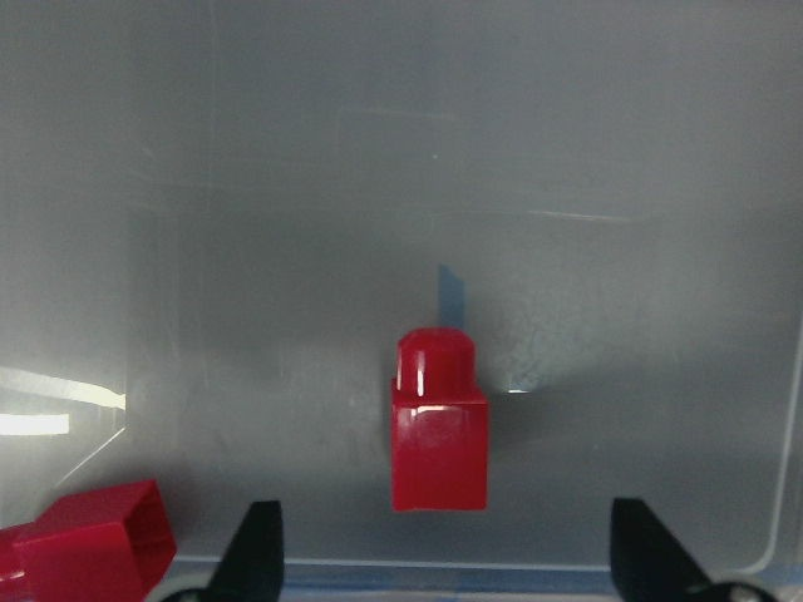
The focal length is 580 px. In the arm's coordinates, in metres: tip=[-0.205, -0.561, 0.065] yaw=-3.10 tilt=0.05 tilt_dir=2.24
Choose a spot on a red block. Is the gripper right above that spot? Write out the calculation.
Red block: at (441, 433)
Going straight down, the gripper lands at: (440, 469)
Gap right in the picture ≈ 0.000 m
Gap up in the picture ≈ 0.012 m
Picture right, in the arm's axes = (cos(yaw), sin(yaw)) = (cos(-3.10), sin(-3.10)) = (-0.999, -0.042)
Picture up, in the arm's axes = (-sin(yaw), cos(yaw)) = (0.042, -0.999)
Move = gap right · picture right + gap up · picture up = 0.000 · (-0.999, -0.042) + 0.012 · (0.042, -0.999) = (0.001, -0.012) m
New position = tip + move = (-0.205, -0.561) + (0.001, -0.012) = (-0.204, -0.573) m
Length of the move = √(0.001² + (-0.012)²) = 0.012 m
Lined up (within 0.02 m)? 0.012 < 0.02, so yes
